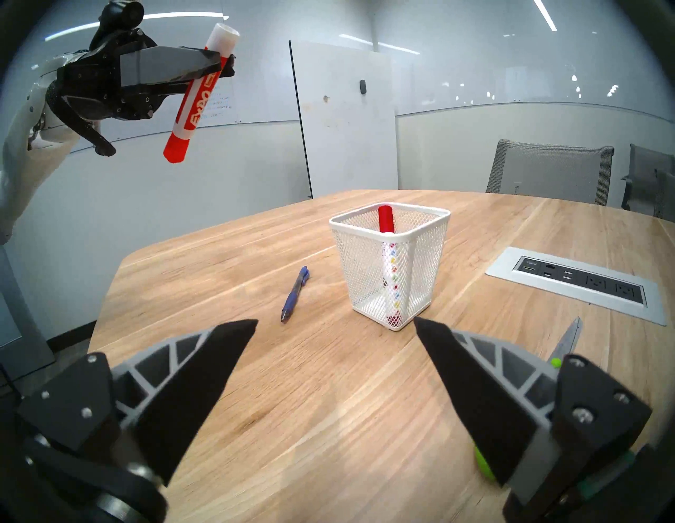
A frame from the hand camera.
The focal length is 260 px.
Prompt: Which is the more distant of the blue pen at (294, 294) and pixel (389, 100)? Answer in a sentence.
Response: Looking at the blue pen at (294, 294) and pixel (389, 100), the one further back is pixel (389, 100).

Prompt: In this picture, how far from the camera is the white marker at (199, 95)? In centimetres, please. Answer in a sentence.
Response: The distance from the camera to the white marker at (199, 95) is 16.5 cm.

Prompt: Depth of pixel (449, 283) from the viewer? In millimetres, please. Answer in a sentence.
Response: From where the picture was taken, pixel (449, 283) is about 333 mm away.

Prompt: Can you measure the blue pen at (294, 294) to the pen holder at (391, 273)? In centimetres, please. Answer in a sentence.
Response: From the blue pen at (294, 294) to the pen holder at (391, 273) it is 15.7 cm.

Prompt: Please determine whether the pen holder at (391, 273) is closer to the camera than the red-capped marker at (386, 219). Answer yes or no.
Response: Yes.

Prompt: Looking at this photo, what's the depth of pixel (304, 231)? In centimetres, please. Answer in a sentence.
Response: Along the camera's viewing axis, pixel (304, 231) is 63.5 cm out.

